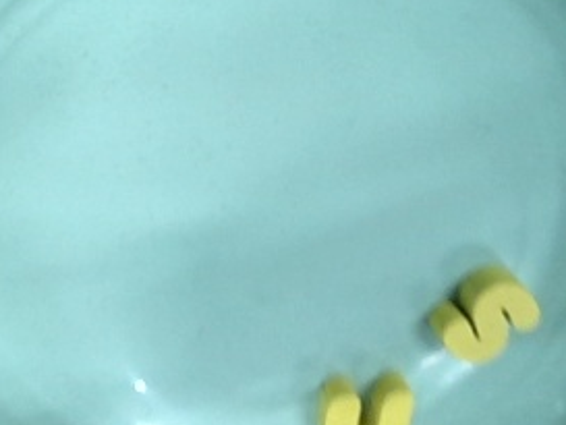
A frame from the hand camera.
Is the separation between the spot at 374,197 and the camera under 9.6 cm? Write 1 for yes and 0 for no.
0
Along the viewing direction, how far away is the green plate near 233,125? In centimetres, please.
17.2 cm
For this image, is the spot at 119,280 less than 30 cm away from the camera? Write 1 for yes and 0 for no.
1
Tell me how far into the scene the spot at 139,204 sits, measured from the camera. In centimetres, please.
17.5 cm
Determine the distance from the green plate near 233,125 to the spot at 295,235. In centimetres, please.
3.2 cm
Check whether the distance from the camera to the spot at 409,220 is below 12 cm. Write 1 for yes and 0 for no.
0
If I'm looking through this camera, how far away is the spot at 253,150? In centimetres, please.
17.6 cm
What depth does the camera see the spot at 295,235 at? In centimetres, please.
18.8 cm
